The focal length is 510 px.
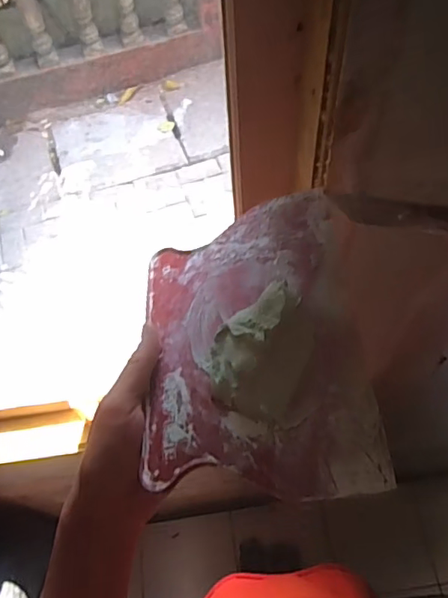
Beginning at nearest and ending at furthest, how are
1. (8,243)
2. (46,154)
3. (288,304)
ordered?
(288,304), (8,243), (46,154)

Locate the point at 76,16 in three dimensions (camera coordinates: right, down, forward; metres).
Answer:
(-0.716, -1.369, 2.438)

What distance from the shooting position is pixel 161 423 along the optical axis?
320 mm

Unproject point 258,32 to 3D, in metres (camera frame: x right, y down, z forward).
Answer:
(0.027, -0.205, 0.387)

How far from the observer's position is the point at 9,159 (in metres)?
2.579

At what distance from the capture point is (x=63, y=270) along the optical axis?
7.339ft

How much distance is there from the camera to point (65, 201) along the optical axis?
2408 mm

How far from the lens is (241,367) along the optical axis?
297 millimetres

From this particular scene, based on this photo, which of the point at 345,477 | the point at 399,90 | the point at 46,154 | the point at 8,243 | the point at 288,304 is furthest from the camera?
the point at 46,154

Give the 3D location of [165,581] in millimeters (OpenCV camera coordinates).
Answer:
(-187, 899, 1650)

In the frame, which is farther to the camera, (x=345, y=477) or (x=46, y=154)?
(x=46, y=154)

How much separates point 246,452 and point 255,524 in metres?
1.563

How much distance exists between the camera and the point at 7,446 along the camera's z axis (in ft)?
3.396

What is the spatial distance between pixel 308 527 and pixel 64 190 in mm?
1805

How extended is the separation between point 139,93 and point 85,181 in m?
0.631

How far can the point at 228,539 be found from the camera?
5.540 ft

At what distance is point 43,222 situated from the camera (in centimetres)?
235.1

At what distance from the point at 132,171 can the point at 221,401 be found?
232.6cm

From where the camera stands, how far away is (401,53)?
0.325m

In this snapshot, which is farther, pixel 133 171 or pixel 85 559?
pixel 133 171

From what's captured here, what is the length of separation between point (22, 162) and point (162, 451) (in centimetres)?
256.1

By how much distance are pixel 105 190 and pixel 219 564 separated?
1.678 meters

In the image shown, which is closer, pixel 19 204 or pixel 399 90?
pixel 399 90
